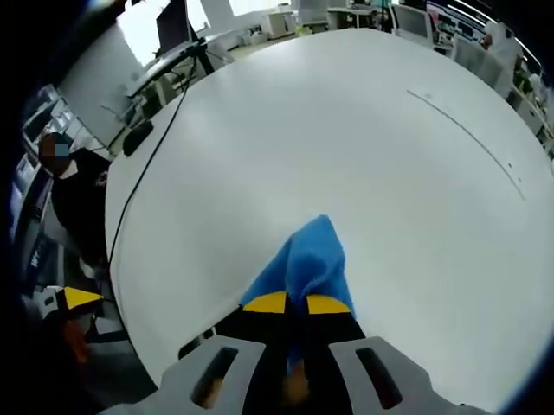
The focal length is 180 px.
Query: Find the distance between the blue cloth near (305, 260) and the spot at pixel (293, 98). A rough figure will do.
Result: approximately 235 mm
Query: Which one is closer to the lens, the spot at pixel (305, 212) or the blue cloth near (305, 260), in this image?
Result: the blue cloth near (305, 260)
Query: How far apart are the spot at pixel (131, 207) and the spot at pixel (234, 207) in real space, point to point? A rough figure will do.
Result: approximately 208 mm
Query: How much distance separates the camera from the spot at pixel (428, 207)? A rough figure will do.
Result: approximately 138 mm
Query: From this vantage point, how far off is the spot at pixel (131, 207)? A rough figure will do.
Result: approximately 218 mm
